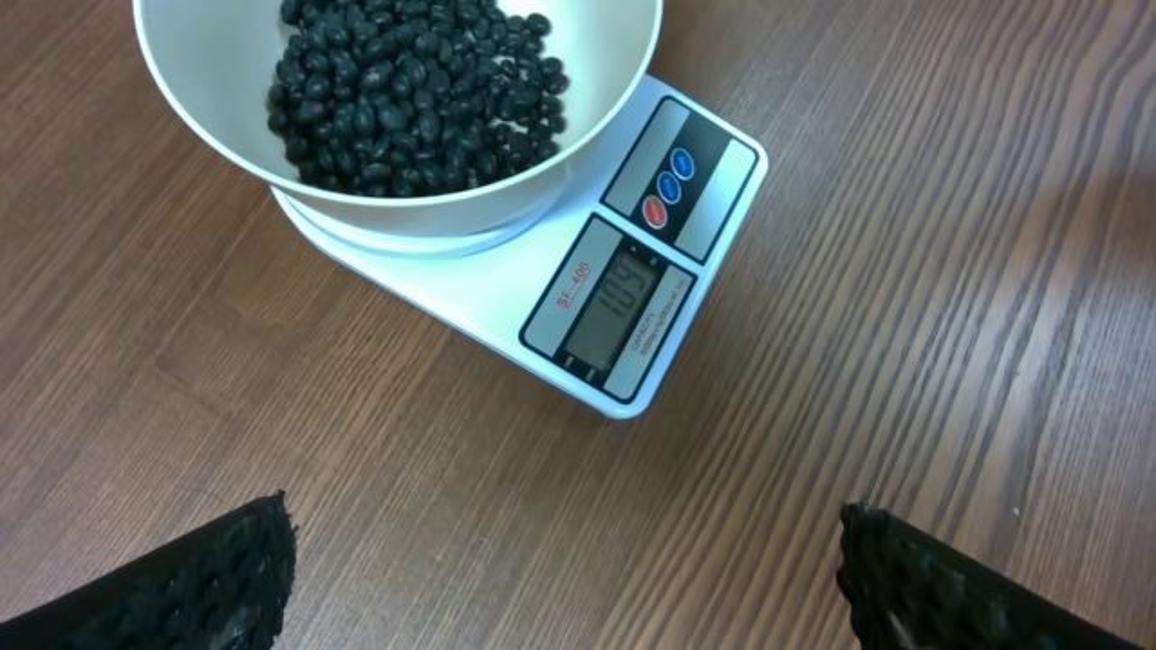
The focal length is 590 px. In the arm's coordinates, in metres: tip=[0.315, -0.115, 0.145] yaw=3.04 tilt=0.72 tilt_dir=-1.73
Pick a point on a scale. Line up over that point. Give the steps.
Scale: pixel (571, 287)
Spot straight below the gripper: (559, 502)
Offset right in the image ≈ 0.003 m
Offset up in the image ≈ 0.090 m
Image right, in the arm's axes = (cos(yaw), sin(yaw)) = (cos(3.04), sin(3.04)) = (-0.995, 0.101)
Image up, in the arm's axes = (-sin(yaw), cos(yaw)) = (-0.101, -0.995)
Move = offset right × image right + offset up × image up = 0.003 × (-0.995, 0.101) + 0.090 × (-0.101, -0.995) = (-0.012, -0.089) m
Target = tip + move = (0.315, -0.115) + (-0.012, -0.089) = (0.303, -0.204) m
Distance to move = √((-0.012)² + (-0.089)²) = 0.090 m
Lined up to begin with (within 0.02 m)? 0.090 ≥ 0.02, so no
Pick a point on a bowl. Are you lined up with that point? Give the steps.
Bowl: pixel (214, 42)
Spot straight below the gripper: (559, 502)
Offset right in the image ≈ -0.127 m
Offset up in the image ≈ 0.157 m
Image right, in the arm's axes = (cos(yaw), sin(yaw)) = (cos(3.04), sin(3.04)) = (-0.995, 0.101)
Image up, in the arm's axes = (-sin(yaw), cos(yaw)) = (-0.101, -0.995)
Move = offset right × image right + offset up × image up = -0.127 × (-0.995, 0.101) + 0.157 × (-0.101, -0.995) = (0.111, -0.169) m
Target = tip + move = (0.315, -0.115) + (0.111, -0.169) = (0.426, -0.284) m
Distance to move = √(0.111² + (-0.169)²) = 0.202 m
Lined up (within 0.02 m)? 0.202 ≥ 0.02, so no
